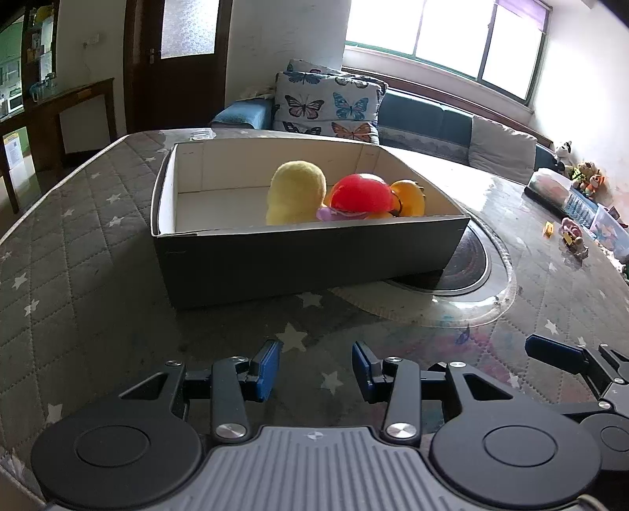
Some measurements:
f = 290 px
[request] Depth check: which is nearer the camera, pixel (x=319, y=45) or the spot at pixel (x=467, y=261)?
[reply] The spot at pixel (x=467, y=261).
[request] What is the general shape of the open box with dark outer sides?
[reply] Rectangular
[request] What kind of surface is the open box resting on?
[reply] It is resting on a grey, quilted-looking surface patterned with white stars.
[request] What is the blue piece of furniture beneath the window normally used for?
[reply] Sitting or lounging
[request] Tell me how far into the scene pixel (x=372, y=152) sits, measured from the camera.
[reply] ~38.1 cm.
